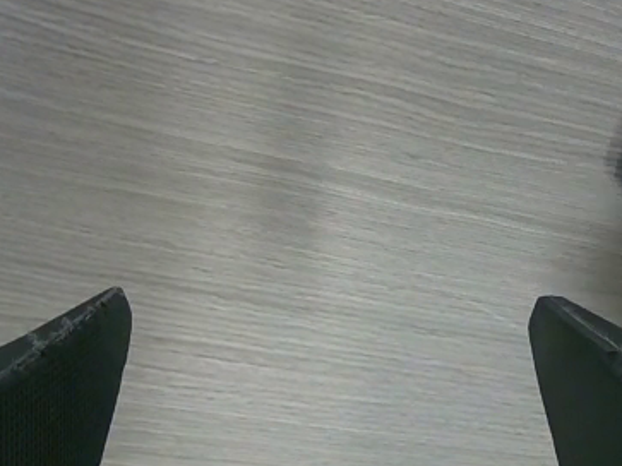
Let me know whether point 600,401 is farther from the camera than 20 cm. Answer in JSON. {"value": false}
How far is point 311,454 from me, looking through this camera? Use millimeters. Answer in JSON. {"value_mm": 340}
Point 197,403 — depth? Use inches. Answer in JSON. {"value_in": 13.0}
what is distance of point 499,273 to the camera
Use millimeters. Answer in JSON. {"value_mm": 347}
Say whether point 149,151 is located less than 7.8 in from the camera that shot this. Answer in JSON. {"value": false}
